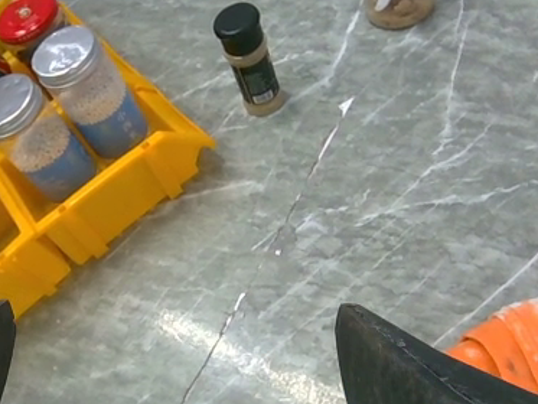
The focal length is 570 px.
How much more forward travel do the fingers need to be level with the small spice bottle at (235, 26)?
That'd be 14.3 in.
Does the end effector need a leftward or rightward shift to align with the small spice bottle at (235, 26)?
Right for the small spice bottle at (235, 26).
